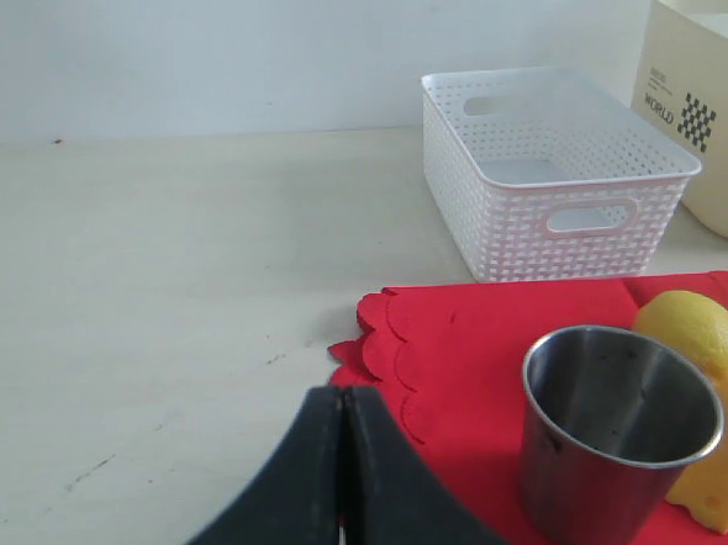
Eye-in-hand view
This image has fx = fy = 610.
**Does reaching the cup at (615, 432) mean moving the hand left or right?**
right

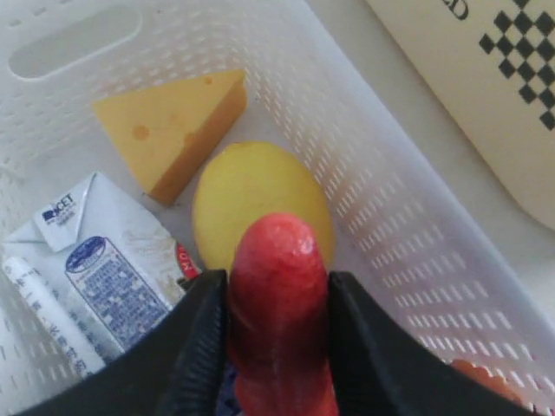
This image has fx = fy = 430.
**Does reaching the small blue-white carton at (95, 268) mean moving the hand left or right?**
left

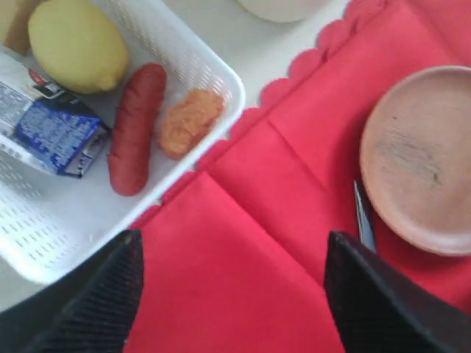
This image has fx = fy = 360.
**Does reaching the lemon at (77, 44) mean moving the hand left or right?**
left

